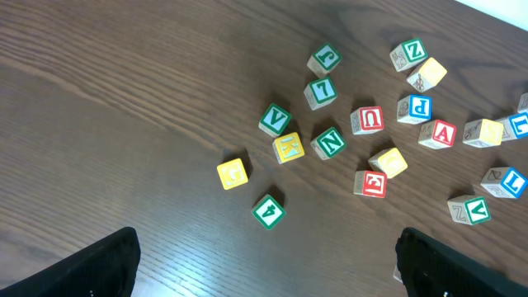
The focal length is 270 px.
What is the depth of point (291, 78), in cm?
37.0
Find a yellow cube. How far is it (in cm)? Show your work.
Location: (232, 172)
Edge pixels: (228, 161), (236, 186)
Size in the image = sqrt((236 - 228)^2 + (186 - 161)^2) = 26 px
Actual size ≈ 3.0 cm
Distance from the camera = focal length * actual size / size in the image = 270 * 3.0 / 26 = 31.2 cm
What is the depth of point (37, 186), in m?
0.328
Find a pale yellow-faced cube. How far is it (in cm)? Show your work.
Location: (388, 162)
Edge pixels: (377, 170), (401, 155)
Size in the image = sqrt((401 - 377)^2 + (170 - 155)^2) = 28 px
Actual size ≈ 3.5 cm
Distance from the camera = focal length * actual size / size in the image = 270 * 3.5 / 28 = 33.8 cm
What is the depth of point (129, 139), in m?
0.344
